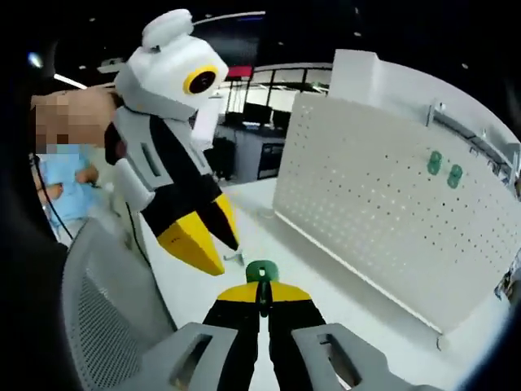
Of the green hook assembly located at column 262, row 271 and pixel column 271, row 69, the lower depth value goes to the green hook assembly located at column 262, row 271.
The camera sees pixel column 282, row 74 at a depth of 355cm.
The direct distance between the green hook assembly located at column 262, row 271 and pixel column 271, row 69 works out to 513cm.
